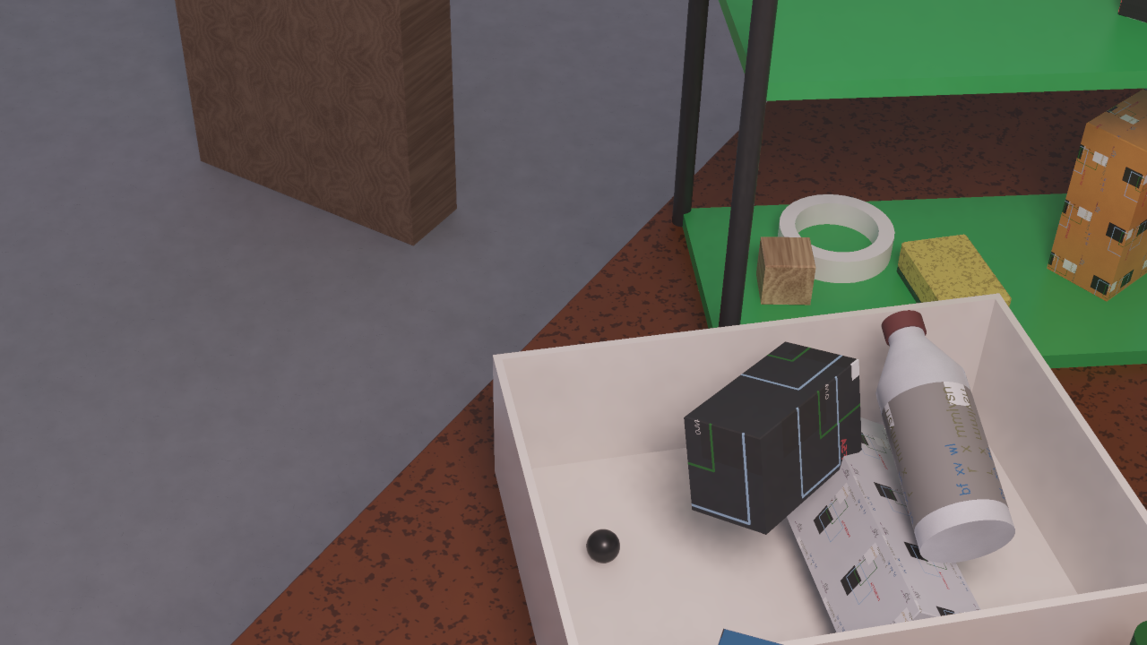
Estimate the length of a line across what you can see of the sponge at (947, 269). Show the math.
Actual size ≈ 8.2 cm
Opposite edges: (897, 267), (991, 271)
Size in pixels = √((991 − 897)² + (271 − 267)²) = 94 px
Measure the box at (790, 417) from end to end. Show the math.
Actual size ≈ 15.4 cm
Opposite edges: (692, 505), (856, 359)
Size in pixels = √((856 − 692)² + (505 − 359)²) = 220 px
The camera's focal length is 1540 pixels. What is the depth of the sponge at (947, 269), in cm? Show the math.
Depth = focal length × actual size / size in pixels = 1540 × 8.2 / 94 = 134.3 cm
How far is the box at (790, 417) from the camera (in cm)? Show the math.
Depth = focal length × actual size / size in pixels = 1540 × 15.4 / 220 = 107.8 cm
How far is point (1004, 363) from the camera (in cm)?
119.2
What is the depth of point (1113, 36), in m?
1.17
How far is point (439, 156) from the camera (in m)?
2.88
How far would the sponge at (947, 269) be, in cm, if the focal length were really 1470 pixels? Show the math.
Depth = focal length × actual size / size in pixels = 1470 × 8.2 / 94 = 128.2 cm
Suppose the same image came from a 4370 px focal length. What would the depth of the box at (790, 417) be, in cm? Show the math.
Depth = focal length × actual size / size in pixels = 4370 × 15.4 / 220 = 305.9 cm
